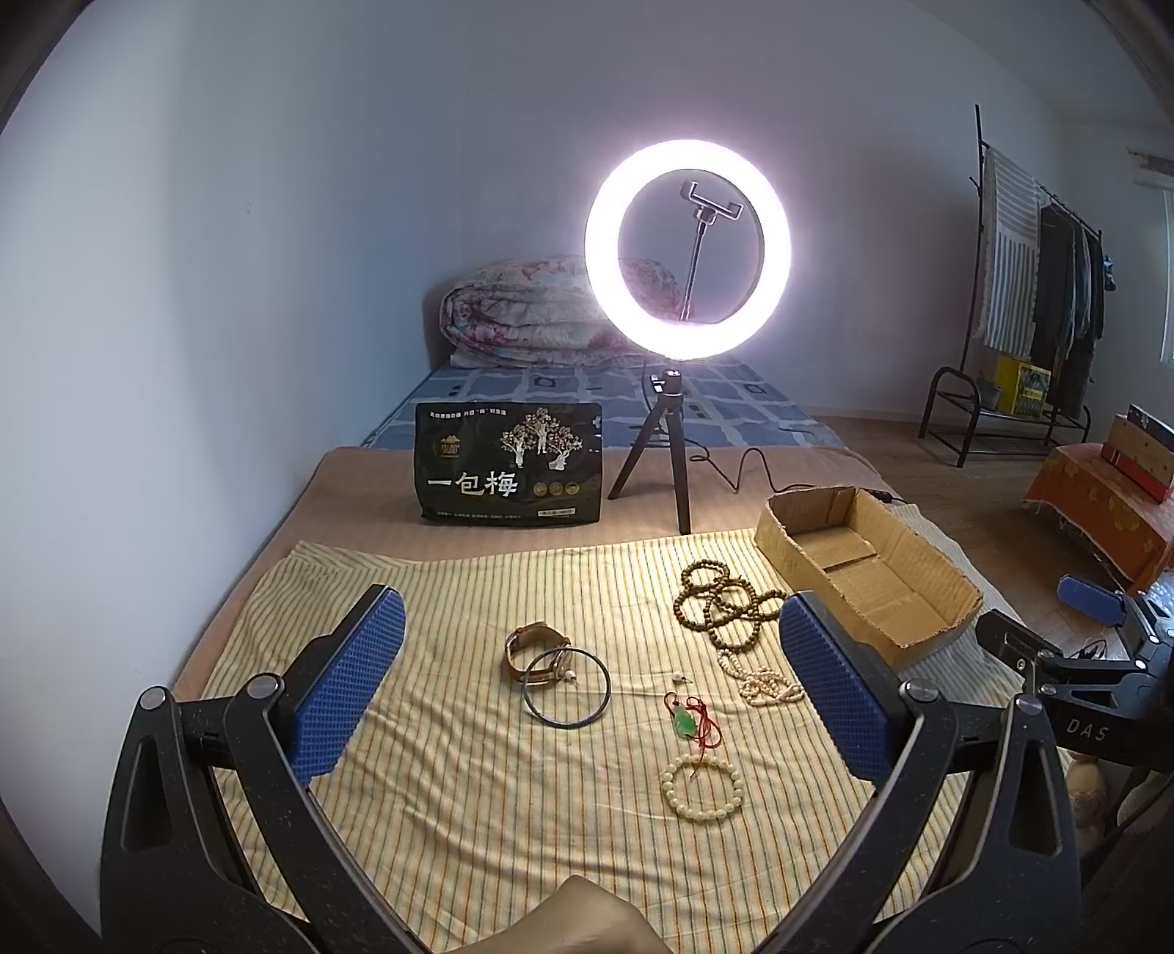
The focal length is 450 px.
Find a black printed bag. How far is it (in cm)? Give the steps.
Pixel: (491, 461)
Endpoints: (414, 462), (601, 465)
Size in the image = √((601 − 414)² + (465 − 462)²) = 187 px
Real size ≈ 23.4 cm
Distance = focal length × real size / size in the image = 450 × 23.4 / 187 = 56.3 cm
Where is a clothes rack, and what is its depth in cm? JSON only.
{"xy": [935, 432], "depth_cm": 180.2}
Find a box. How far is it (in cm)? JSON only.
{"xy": [890, 588], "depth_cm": 43.9}
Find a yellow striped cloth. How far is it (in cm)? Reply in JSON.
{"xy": [467, 806], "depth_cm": 24.4}
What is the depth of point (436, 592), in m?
0.445
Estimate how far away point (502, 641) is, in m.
0.394
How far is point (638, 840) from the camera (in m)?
0.225
